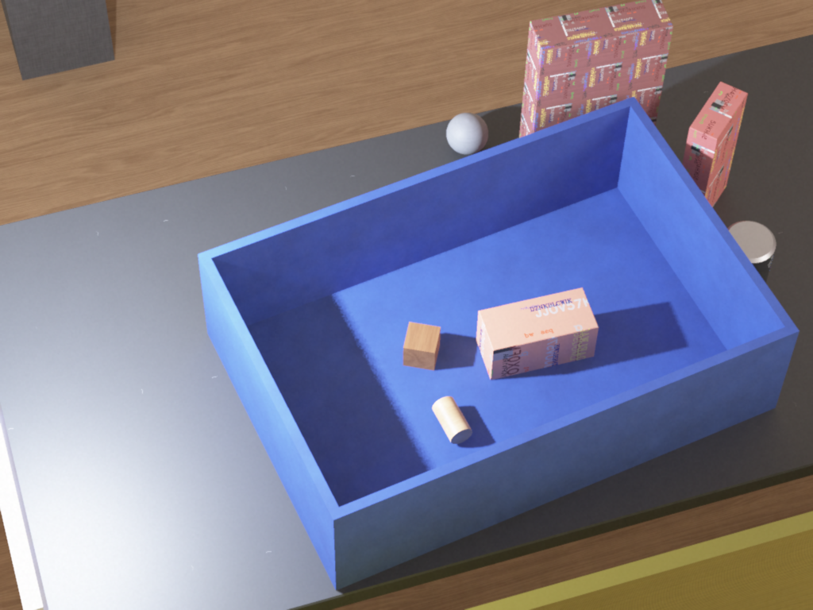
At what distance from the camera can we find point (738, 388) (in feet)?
7.793

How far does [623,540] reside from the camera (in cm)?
337.3

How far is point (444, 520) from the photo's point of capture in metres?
2.299

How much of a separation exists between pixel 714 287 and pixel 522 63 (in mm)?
1588

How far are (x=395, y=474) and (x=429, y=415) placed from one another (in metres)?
0.094

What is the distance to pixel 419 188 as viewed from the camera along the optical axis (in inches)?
96.81

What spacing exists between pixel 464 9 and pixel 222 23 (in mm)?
498

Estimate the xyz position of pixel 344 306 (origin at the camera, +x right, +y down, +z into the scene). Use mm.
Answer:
(-80, 3, 2543)

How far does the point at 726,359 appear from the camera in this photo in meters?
2.304

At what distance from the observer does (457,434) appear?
240.9 cm

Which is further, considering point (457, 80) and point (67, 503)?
point (457, 80)

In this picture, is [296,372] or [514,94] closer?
[296,372]

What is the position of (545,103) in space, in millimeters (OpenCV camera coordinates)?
(177, -255, 2512)

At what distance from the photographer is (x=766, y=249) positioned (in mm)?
2456

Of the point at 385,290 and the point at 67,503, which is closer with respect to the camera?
the point at 67,503

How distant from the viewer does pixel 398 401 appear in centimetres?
246.2

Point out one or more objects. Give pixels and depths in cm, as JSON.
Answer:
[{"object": "box", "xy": [714, 140], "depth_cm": 247.1}, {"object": "cube", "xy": [421, 345], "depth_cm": 246.2}]

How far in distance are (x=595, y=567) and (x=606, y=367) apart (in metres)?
0.925
